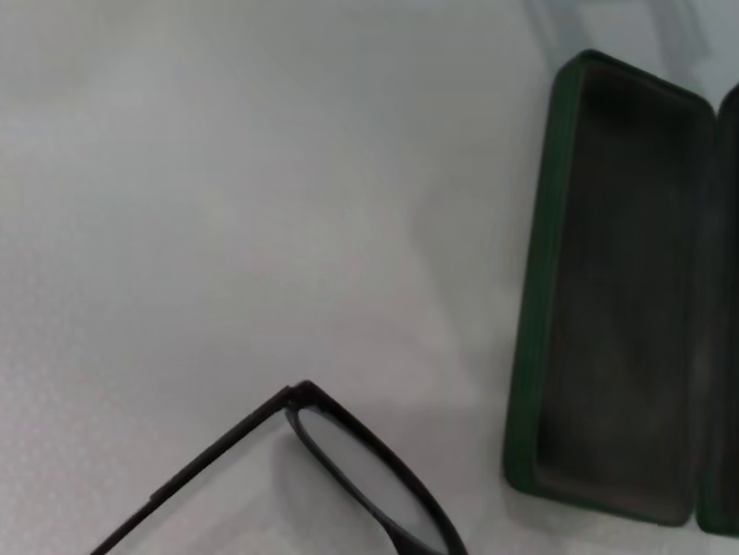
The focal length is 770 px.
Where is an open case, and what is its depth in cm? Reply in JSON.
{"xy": [618, 289], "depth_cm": 27.5}
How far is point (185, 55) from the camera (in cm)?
23.6
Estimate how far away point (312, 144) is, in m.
0.25
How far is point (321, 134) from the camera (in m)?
0.25
